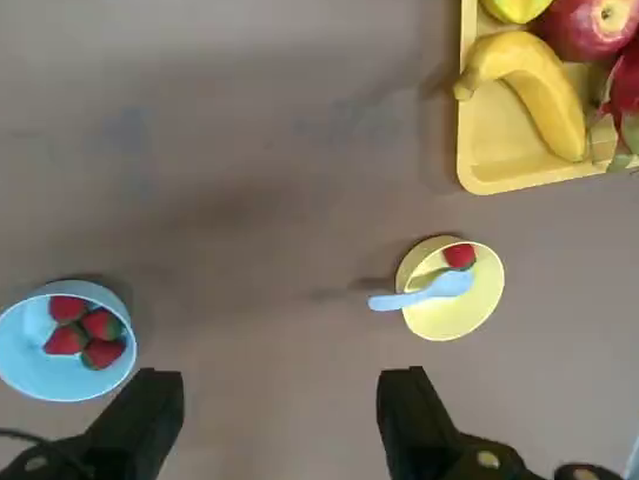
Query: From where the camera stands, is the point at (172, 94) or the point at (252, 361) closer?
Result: the point at (172, 94)
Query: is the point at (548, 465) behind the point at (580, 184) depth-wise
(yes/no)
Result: yes
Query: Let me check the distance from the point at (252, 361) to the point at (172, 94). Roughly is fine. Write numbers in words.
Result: thirty centimetres
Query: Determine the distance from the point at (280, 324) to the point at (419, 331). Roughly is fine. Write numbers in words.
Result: fifteen centimetres
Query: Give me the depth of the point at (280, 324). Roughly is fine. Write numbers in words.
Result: fifty centimetres
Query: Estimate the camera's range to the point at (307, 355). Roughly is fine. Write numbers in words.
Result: fifty-three centimetres
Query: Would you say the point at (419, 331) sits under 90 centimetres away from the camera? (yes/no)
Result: yes
